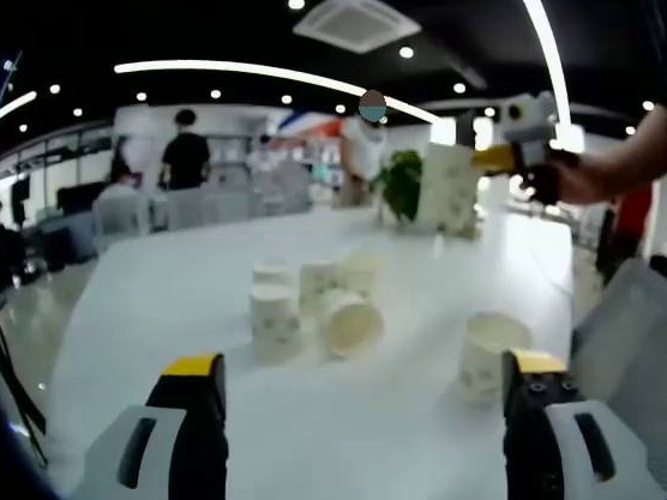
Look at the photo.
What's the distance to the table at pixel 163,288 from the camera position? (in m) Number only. 0.454
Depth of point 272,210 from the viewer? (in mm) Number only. 2812
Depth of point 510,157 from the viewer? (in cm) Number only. 20.2
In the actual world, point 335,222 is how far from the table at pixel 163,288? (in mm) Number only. 792
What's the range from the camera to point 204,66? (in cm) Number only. 248.4
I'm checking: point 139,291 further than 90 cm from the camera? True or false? false
